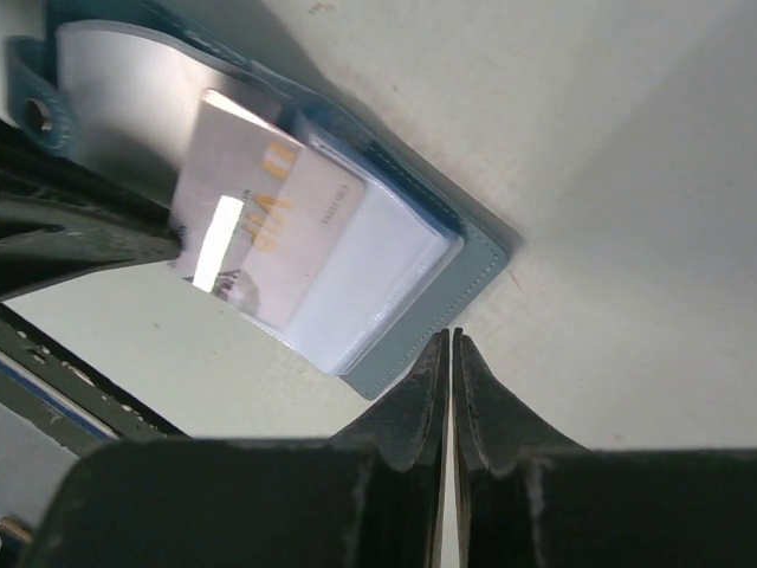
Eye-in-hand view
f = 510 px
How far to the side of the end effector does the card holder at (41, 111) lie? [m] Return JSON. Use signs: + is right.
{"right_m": -0.143}
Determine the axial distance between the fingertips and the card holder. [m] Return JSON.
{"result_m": 0.077}
